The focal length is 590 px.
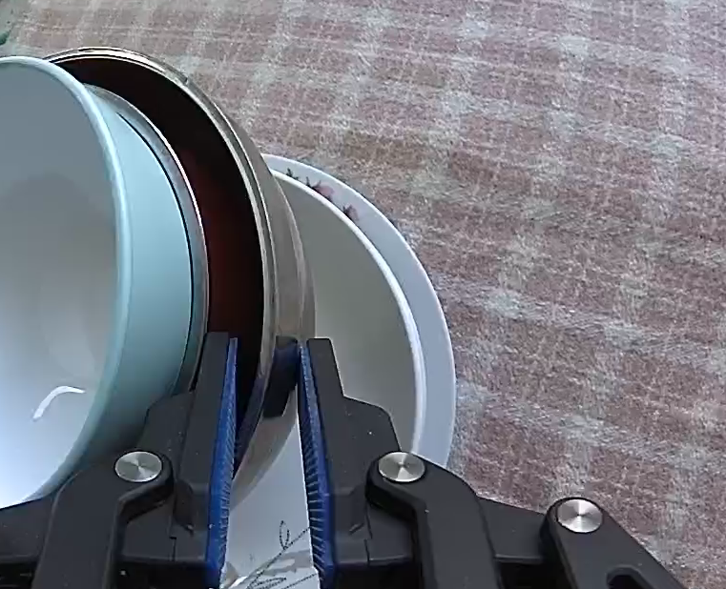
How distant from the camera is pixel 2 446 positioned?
0.130 m

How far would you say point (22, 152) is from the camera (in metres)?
0.133

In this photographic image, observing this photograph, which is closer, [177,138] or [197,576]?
[197,576]

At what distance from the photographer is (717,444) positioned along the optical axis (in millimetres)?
201

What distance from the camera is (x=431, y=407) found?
0.196m

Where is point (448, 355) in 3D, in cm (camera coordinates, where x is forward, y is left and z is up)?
(20.4, -3.0, -2.1)

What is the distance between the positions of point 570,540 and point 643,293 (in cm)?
16.9

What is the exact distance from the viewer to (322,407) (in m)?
0.098

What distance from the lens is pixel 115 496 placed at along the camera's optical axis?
0.071m

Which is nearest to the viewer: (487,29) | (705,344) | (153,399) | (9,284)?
(153,399)

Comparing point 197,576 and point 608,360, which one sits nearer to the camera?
point 197,576

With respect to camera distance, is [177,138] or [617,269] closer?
[177,138]

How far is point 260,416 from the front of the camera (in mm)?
116

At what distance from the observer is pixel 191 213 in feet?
0.374

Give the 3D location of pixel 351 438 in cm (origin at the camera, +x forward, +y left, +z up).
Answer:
(9.2, 0.1, -2.3)

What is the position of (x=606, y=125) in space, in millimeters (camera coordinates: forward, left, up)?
(227, -105, 67)

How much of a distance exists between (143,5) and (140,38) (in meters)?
0.026

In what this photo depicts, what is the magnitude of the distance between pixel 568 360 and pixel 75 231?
0.591ft

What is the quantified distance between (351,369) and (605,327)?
4.05 inches

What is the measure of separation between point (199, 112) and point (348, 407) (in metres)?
0.073

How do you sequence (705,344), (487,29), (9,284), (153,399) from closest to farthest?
(153,399)
(9,284)
(705,344)
(487,29)

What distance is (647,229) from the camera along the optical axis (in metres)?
0.219

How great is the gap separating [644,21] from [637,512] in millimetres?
208
